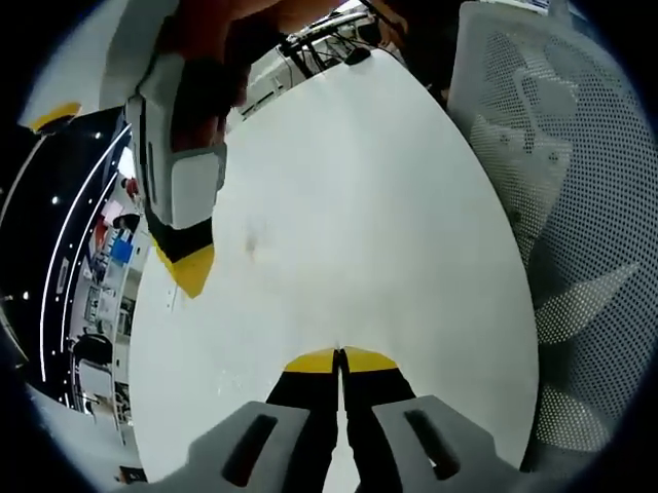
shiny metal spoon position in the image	Not found.
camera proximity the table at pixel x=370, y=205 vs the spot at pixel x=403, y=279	spot at pixel x=403, y=279
